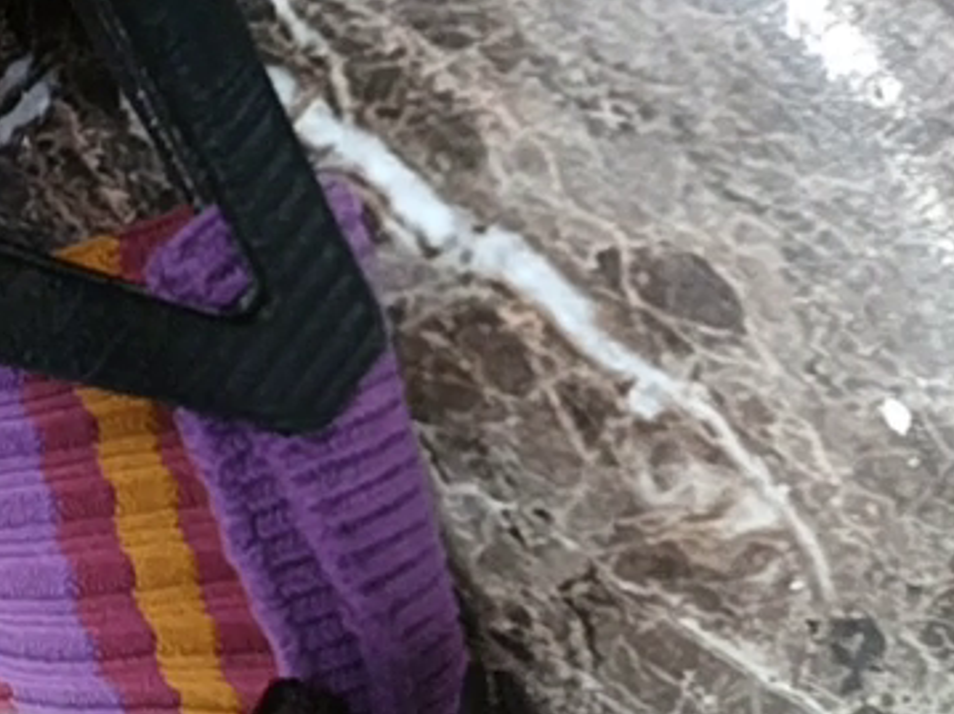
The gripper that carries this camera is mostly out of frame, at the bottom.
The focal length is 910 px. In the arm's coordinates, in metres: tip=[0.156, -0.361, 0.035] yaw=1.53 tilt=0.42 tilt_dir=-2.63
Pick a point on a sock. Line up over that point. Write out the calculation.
Sock: at (328, 518)
Spot straight below the gripper: (407, 683)
Error right in the picture: about -0.009 m
Error up in the picture: about 0.021 m
Picture right, in the arm's axes = (cos(yaw), sin(yaw)) = (cos(1.53), sin(1.53)) = (0.041, 0.999)
Picture up, in the arm's axes = (-sin(yaw), cos(yaw)) = (-0.999, 0.041)
Move = error right * picture right + error up * picture up = -0.009 * (0.041, 0.999) + 0.021 * (-0.999, 0.041) = (-0.021, -0.008) m
Goal = tip + move = (0.156, -0.361) + (-0.021, -0.008) = (0.135, -0.369) m
Distance to move = sqrt((-0.021)^2 + (-0.008)^2) = 0.022 m
Lined up before the move (within 0.02 m)? 0.022 >= 0.02, so no
